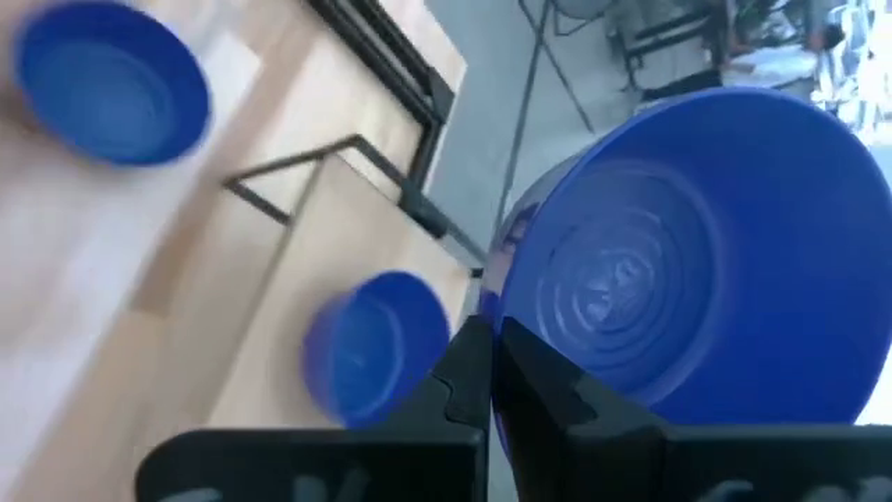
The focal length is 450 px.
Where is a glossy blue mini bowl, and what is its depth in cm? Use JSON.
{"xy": [377, 340], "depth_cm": 34.7}
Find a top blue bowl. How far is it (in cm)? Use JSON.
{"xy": [113, 84], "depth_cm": 35.7}
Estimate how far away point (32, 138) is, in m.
0.317
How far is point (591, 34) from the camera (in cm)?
371.3
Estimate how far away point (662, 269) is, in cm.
14.9
